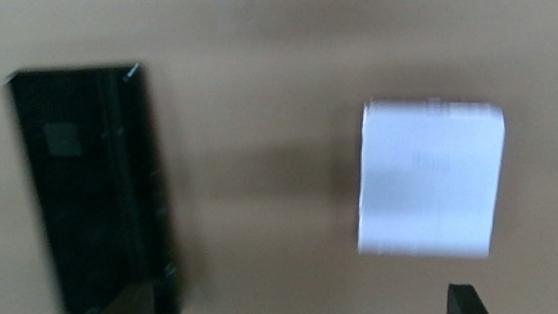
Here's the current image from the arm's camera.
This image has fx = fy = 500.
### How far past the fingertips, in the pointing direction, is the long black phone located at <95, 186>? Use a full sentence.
Along the tool axis, the long black phone located at <95, 186> sits beyond the tool tip by 0.114m.

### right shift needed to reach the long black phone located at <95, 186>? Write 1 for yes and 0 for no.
0

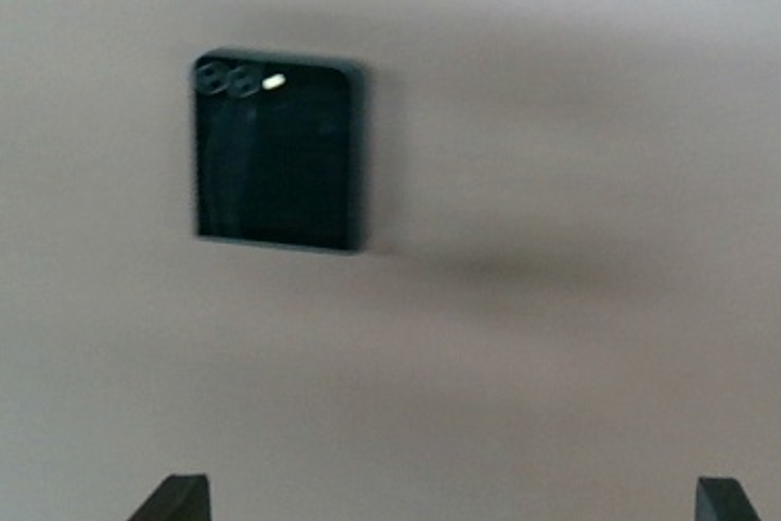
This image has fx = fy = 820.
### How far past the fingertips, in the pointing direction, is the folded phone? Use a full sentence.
Along the tool axis, the folded phone sits beyond the tool tip by 0.184m.

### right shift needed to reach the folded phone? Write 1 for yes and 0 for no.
0

